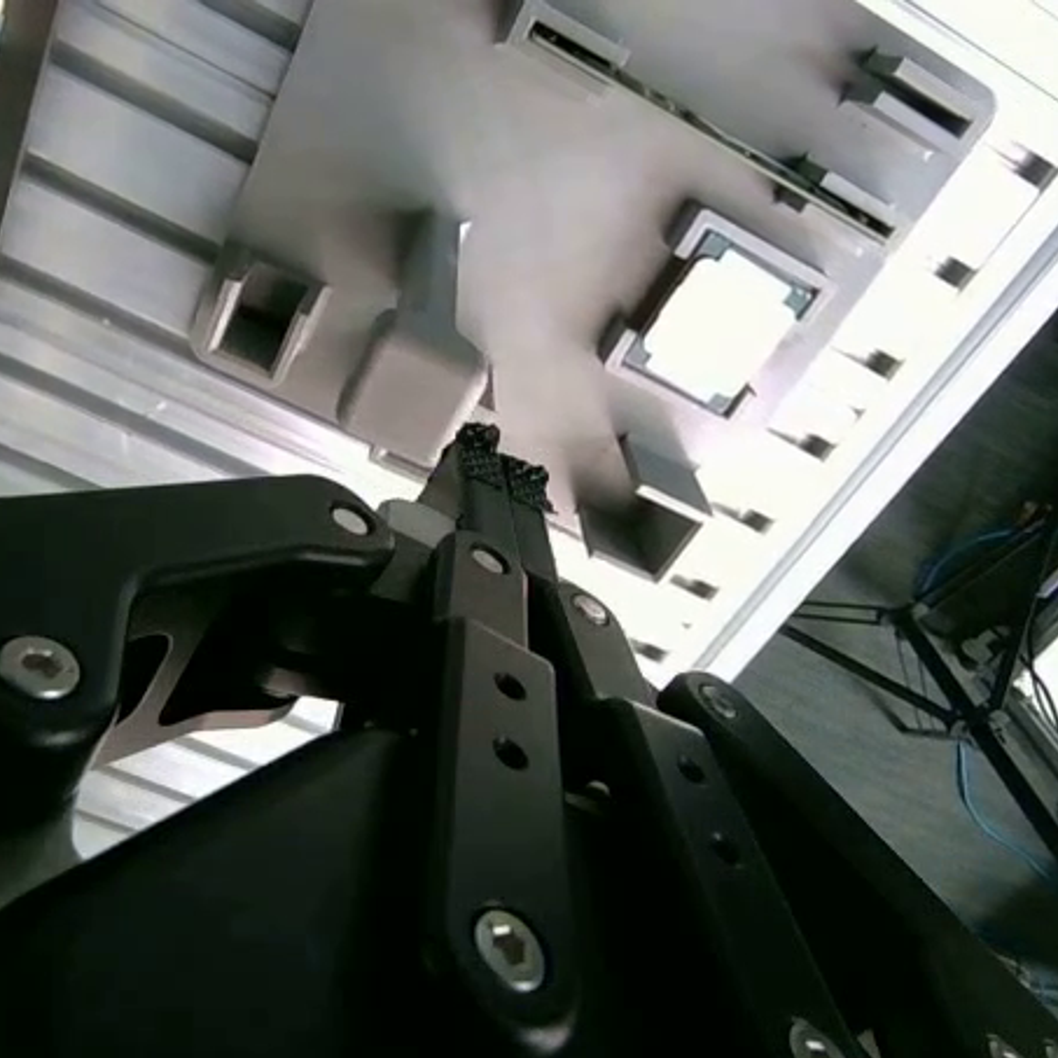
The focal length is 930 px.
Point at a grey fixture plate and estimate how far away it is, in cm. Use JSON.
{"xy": [405, 115], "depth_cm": 31.3}
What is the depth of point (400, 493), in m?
0.398
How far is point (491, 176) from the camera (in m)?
0.322
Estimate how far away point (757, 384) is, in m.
0.357
